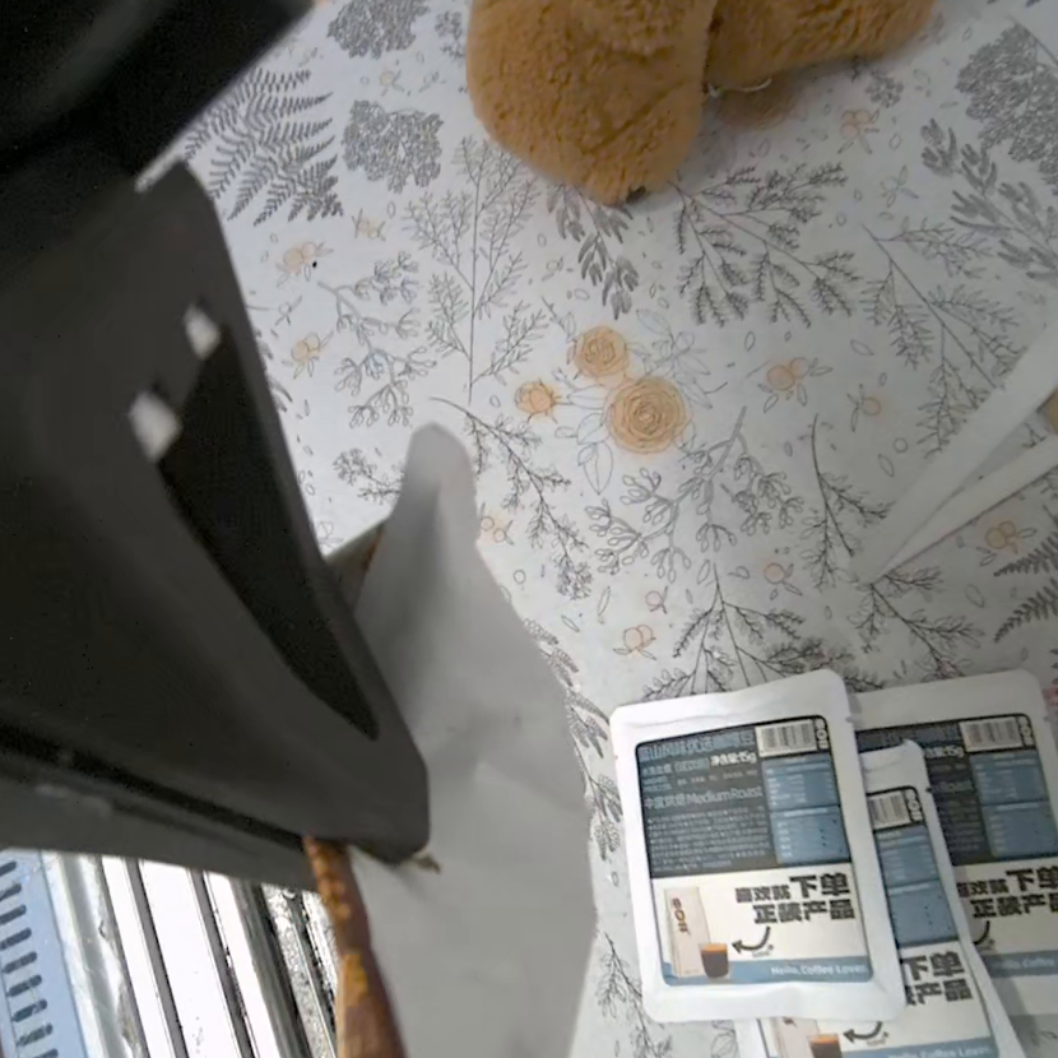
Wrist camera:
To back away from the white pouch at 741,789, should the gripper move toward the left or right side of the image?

left

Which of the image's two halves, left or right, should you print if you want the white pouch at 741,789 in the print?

right

